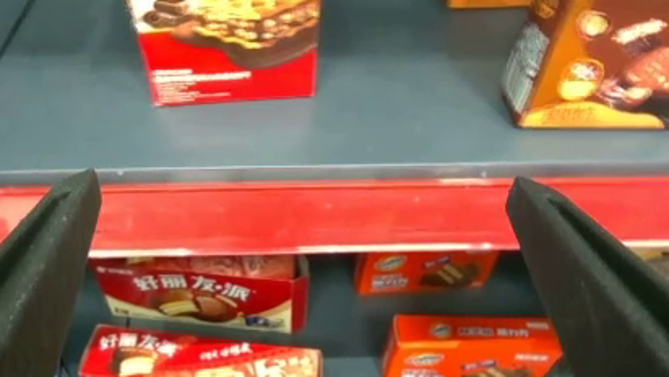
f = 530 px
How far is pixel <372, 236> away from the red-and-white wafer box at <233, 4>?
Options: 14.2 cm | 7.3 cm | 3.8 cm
14.2 cm
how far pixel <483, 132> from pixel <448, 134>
2.0 cm
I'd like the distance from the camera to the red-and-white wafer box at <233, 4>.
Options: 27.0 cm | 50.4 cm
27.0 cm
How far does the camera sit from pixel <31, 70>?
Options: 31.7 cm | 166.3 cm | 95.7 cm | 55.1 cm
31.7 cm
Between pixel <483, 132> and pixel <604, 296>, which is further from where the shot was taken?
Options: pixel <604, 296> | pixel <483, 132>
pixel <483, 132>
